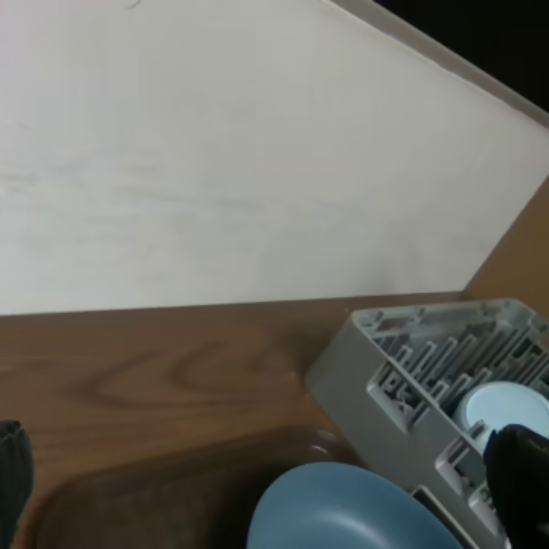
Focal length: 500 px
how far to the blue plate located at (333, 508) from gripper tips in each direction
Right 0.061 m; down 0.281 m; forward 0.211 m.
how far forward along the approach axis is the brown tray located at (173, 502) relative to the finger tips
0.192 m.
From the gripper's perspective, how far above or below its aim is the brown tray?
Down 0.252 m.
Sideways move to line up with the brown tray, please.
Left 0.067 m.
